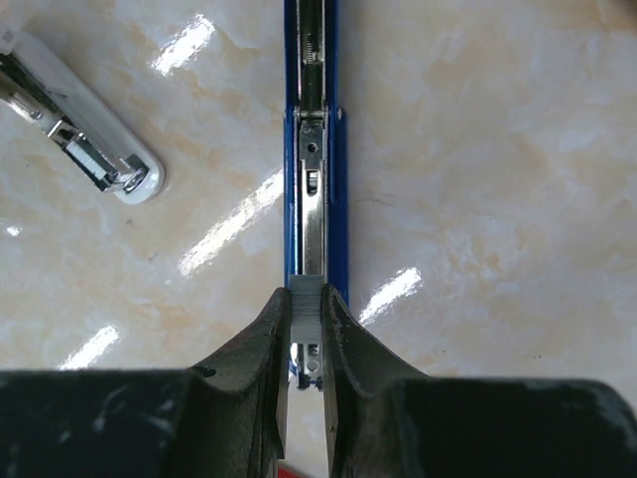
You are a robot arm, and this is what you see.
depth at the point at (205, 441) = 1.5 in
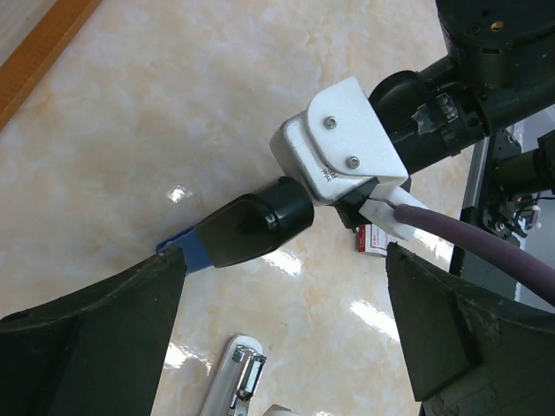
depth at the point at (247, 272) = 11.9 in
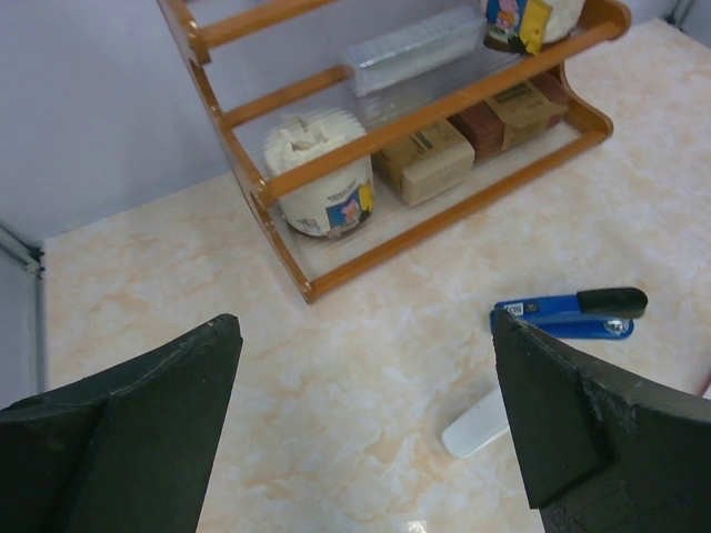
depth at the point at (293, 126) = 19.2 in
